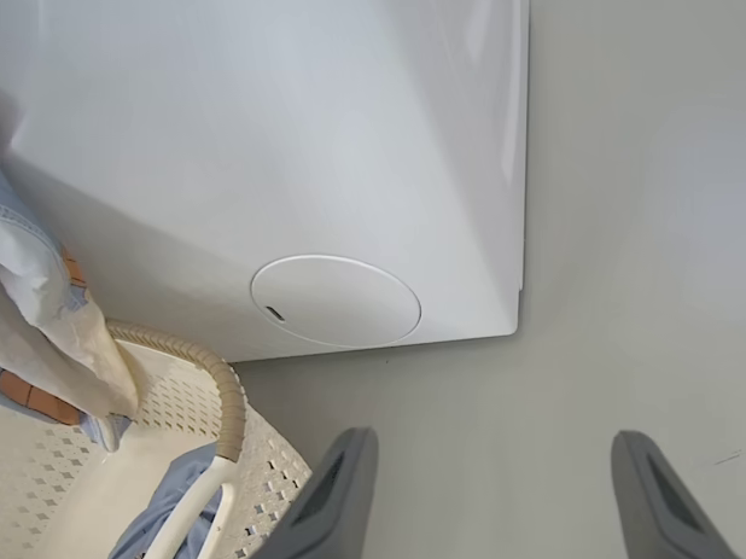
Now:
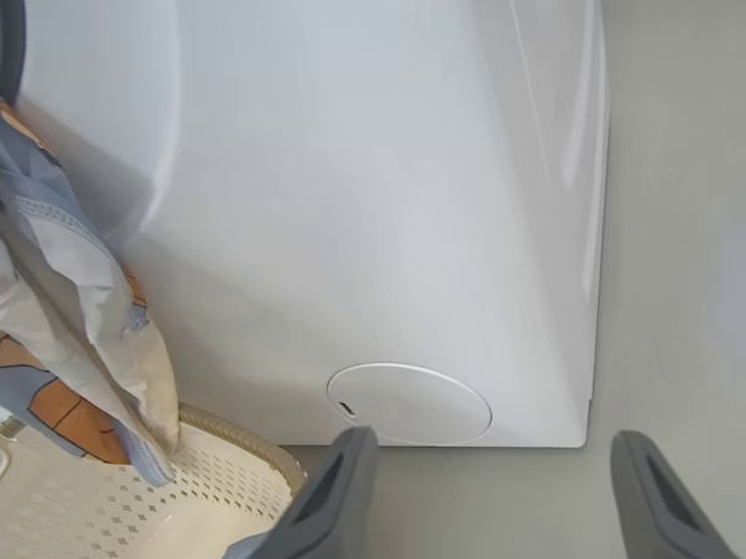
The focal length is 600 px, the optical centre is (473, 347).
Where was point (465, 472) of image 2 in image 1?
[404, 371]
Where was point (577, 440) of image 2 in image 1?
[508, 328]
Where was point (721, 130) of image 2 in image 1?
[642, 20]
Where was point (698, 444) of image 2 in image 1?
[625, 323]
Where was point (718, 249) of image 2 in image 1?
[641, 137]
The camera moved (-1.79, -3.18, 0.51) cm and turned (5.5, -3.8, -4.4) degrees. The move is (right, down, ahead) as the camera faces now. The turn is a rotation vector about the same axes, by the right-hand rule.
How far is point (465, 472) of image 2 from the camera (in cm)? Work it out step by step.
In image 1: (404, 371)
Lens distortion: small
Corrected for the turn = (404, 371) rotated by (-5.5, 3.8, 4.4) degrees = (440, 425)
Disparity in y = 425 - 472 = -47 px
Pixels from centre = 425 - 347 = 78 px
Depth = (focal length × move down - pixels from centre × move ahead) / disparity = (600 × (-3.18) - 78 × 0.51) / (-47) = (-1908 - 39.78) / (-47) = -1947.78 / (-47) = 41.4 cm
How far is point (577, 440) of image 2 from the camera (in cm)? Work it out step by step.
In image 1: (508, 328)
Lens distortion: small
Corrected for the turn = (508, 328) rotated by (-5.5, 3.8, 4.4) degrees = (547, 390)
Disparity in y = 390 - 440 = -50 px
Pixels from centre = 390 - 347 = 43 px
Depth = (focal length × move down - pixels from centre × move ahead) / disparity = (600 × (-3.18) - 43 × 0.51) / (-50) = (-1908 - 21.93) / (-50) = -1929.93 / (-50) = 38.6 cm
